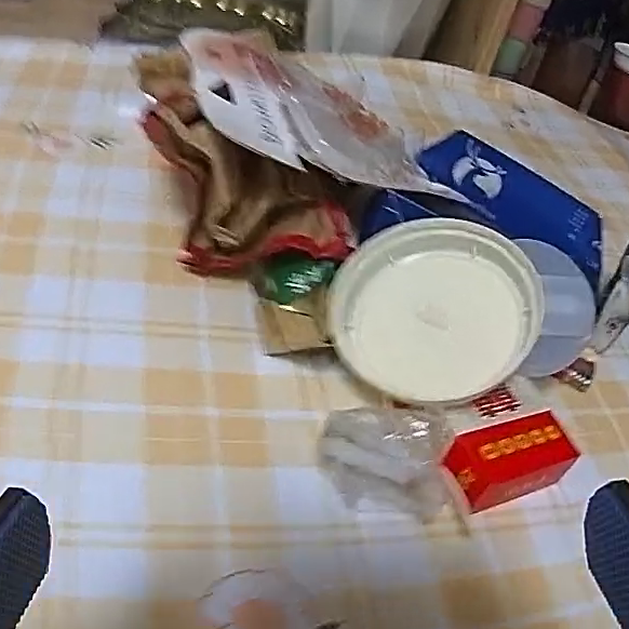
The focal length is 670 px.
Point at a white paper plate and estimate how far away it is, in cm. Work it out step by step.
Position in the image: (439, 304)
Edge pixels: (329, 311), (543, 311)
Size in the image = 543 - 329 = 214 px
Real size ≈ 9.3 cm
Distance = focal length * real size / size in the image = 670 * 9.3 / 214 = 29.1 cm
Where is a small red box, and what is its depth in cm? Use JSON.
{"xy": [511, 445], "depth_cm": 26.4}
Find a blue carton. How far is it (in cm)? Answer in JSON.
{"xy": [511, 197], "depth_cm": 41.6}
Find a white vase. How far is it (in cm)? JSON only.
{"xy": [373, 1], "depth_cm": 59.8}
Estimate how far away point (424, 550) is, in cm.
24.4
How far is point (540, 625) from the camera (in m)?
0.228
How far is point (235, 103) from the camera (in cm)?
30.6
